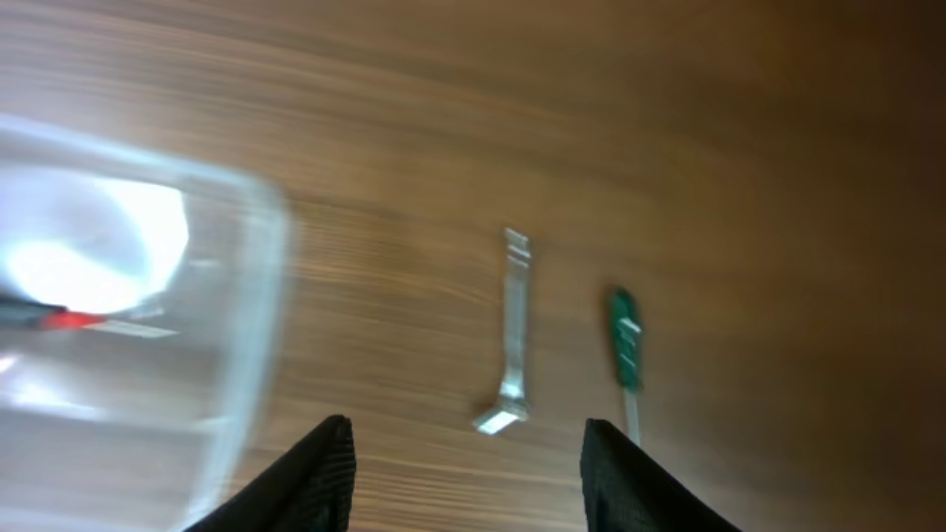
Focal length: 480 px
Sideways bump of the green screwdriver near (624,340) with the gripper: trailing edge is left or right, camera view?
Left
Of the two upright gridlines in a rule-of-thirds overlay, which one, right or left, is more distant from the container near (238,312)?
Right
